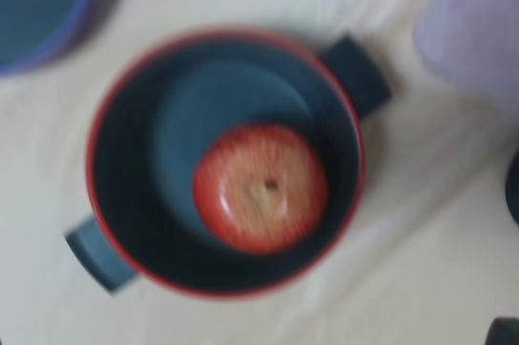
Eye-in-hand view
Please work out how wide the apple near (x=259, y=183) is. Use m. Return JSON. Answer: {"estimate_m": 0.071}
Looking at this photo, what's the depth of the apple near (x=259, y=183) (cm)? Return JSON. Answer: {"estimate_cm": 30.7}
